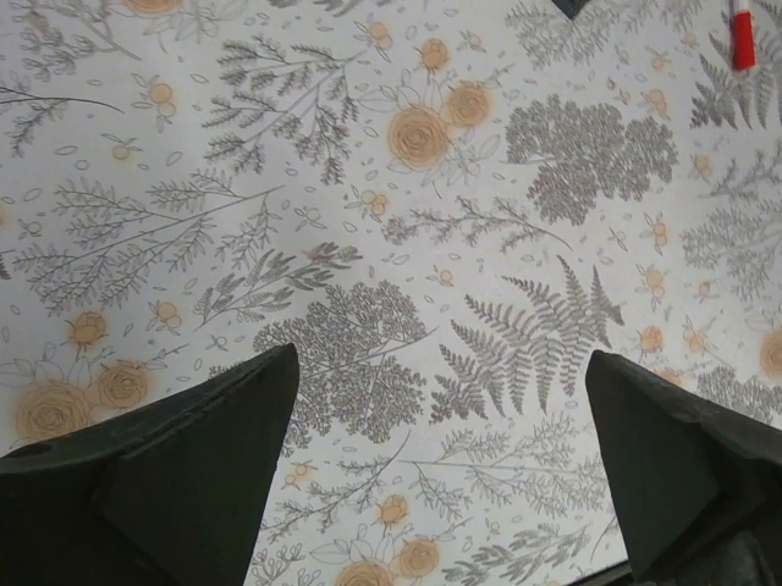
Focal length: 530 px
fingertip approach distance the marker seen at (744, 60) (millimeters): 302
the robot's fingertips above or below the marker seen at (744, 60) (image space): below
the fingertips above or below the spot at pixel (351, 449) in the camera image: above
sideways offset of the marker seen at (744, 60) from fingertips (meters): right by 0.222
